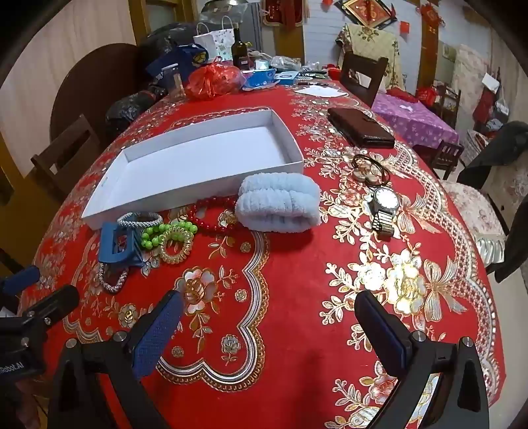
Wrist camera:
gripper opening for the pale blue fluffy scrunchie: 7.5 cm.
est. distance the pale blue fluffy scrunchie at <274, 201> to the white shallow tray at <182, 166>: 21.7 cm.
